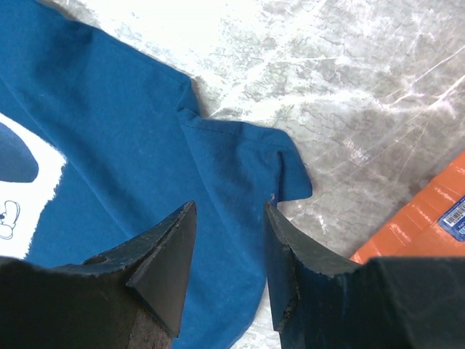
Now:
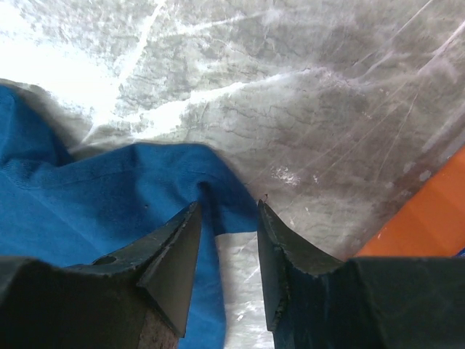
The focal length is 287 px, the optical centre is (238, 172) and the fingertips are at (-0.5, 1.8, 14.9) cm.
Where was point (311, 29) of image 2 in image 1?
[363, 71]
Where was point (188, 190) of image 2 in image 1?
[268, 157]
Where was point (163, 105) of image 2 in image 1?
[266, 101]
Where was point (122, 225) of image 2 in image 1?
[225, 168]
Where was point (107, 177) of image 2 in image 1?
[226, 134]
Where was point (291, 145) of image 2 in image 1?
[340, 143]
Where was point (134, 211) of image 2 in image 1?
[233, 163]
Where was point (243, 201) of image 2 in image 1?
[302, 173]
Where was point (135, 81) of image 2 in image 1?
[254, 83]
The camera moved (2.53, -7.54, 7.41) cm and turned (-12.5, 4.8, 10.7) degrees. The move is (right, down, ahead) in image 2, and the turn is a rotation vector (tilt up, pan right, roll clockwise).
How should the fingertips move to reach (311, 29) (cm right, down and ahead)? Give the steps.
Same point in image 1: (363, 71)
Lens distortion: small
Without the rotation = (363, 71) rotated by (12.5, -4.8, -10.7) degrees = (320, -24)
Disparity in y = -24 - 29 = -53 px
Pixels from centre = -24 - 172 = -196 px
Depth = (focal length * move down - pixels from centre * move ahead) / disparity = (287 * (-7.54) - (-196) * 7.41) / (-53) = (-2163.98 - (-1452.36)) / (-53) = -711.62 / (-53) = 13.4 cm
Right of the camera = (x - centre x) * depth / focal length = (311 - 238) * 13.4 / 287 = 3.4 cm
Down from the camera = (y - centre y) * depth / focal length = (29 - 172) * 13.4 / 287 = -6.7 cm
Offset = (right, down, depth) - fingertips = (3.4, -6.7, 13.4) - (-0.5, 1.8, 14.9) = (3.9, -8.5, -1.5) cm
Between the fingers? no
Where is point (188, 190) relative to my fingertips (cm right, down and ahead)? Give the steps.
Same point in image 1: (268, 157)
Lens distortion: small
Without the rotation = (268, 157) rotated by (12.5, -4.8, -10.7) degrees = (235, 90)
Disparity in y = 90 - 190 = -100 px
Pixels from centre = 90 - 172 = -82 px
Depth = (focal length * move down - pixels from centre * move ahead) / disparity = (287 * (-7.54) - (-82) * 7.41) / (-100) = (-2163.98 - (-607.62)) / (-100) = -1556.36 / (-100) = 15.6 cm
Right of the camera = (x - centre x) * depth / focal length = (188 - 238) * 15.6 / 287 = -2.7 cm
Down from the camera = (y - centre y) * depth / focal length = (190 - 172) * 15.6 / 287 = 1.0 cm
Offset = (right, down, depth) - fingertips = (-2.7, 1.0, 15.6) - (-0.5, 1.8, 14.9) = (-2.2, -0.8, 0.7) cm
Between the fingers? maybe
